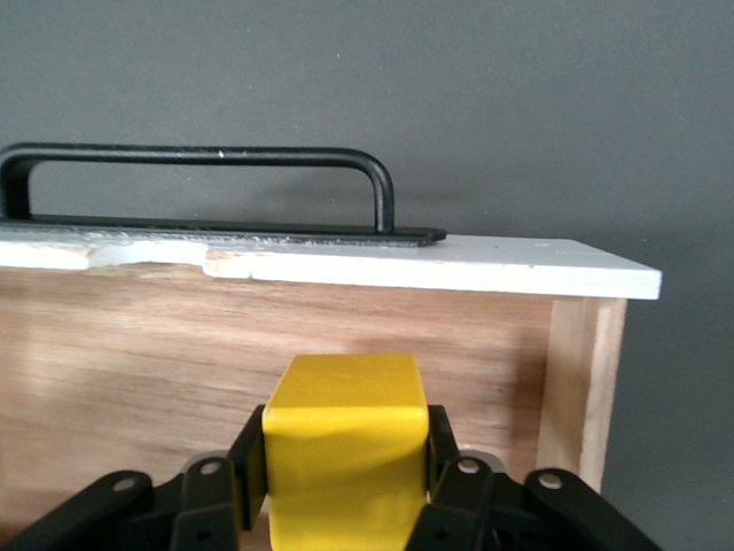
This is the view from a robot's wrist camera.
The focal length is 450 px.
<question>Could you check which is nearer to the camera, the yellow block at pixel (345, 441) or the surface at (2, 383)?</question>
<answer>the yellow block at pixel (345, 441)</answer>
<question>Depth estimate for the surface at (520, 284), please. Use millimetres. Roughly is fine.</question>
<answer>135 mm</answer>
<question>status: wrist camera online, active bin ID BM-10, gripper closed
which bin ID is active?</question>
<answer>BM-10</answer>
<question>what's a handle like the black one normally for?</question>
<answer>It's for gripping something to pull or lift it.</answer>
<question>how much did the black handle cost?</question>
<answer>can't tell from the photo</answer>
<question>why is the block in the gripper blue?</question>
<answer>it isn't, it's yellow</answer>
